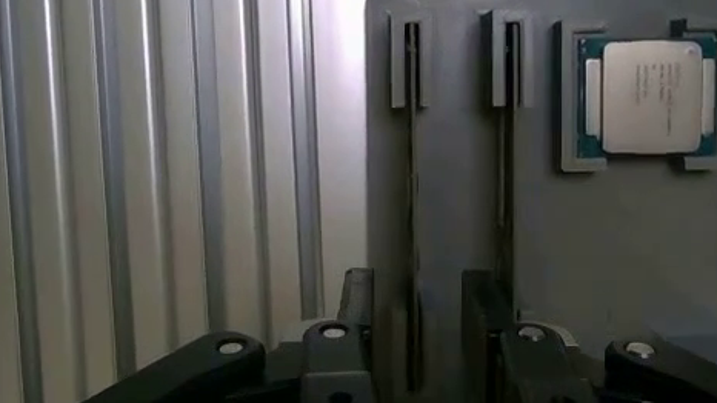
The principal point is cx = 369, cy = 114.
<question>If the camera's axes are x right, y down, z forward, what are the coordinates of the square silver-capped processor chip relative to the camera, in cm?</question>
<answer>(10.5, -1.4, 22.4)</answer>
